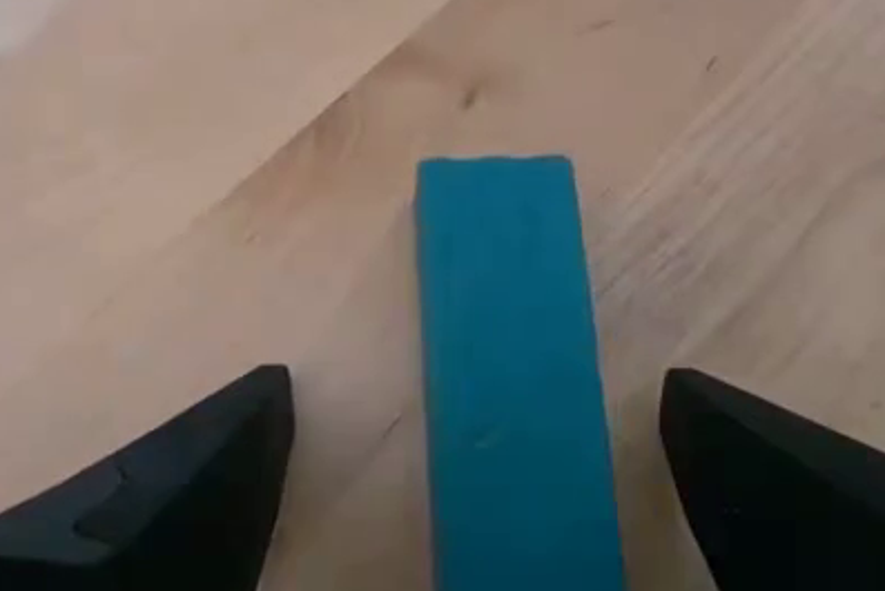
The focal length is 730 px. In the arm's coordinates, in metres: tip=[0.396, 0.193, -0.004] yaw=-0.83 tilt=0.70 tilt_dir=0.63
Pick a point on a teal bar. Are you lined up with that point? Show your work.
Teal bar: pixel (516, 411)
Where the gripper would land if lowered straight down: (475, 412)
Offset right in the picture ≈ 0.002 m
Offset up in the picture ≈ -0.003 m
Picture right, in the arm's axes = (cos(yaw), sin(yaw)) = (cos(-0.83), sin(-0.83)) = (0.675, -0.738)
Picture up, in the arm's axes = (-sin(yaw), cos(yaw)) = (0.738, 0.675)
Move = offset right × picture right + offset up × picture up = 0.002 × (0.675, -0.738) + (-0.003) × (0.738, 0.675) = (-0.001, -0.004) m
Goal = tip + move = (0.396, 0.193) + (-0.001, -0.004) = (0.395, 0.189) m
Length of the move = √((-0.001)² + (-0.004)²) = 0.004 m
Lined up (within 0.02 m)? 0.004 < 0.02, so yes
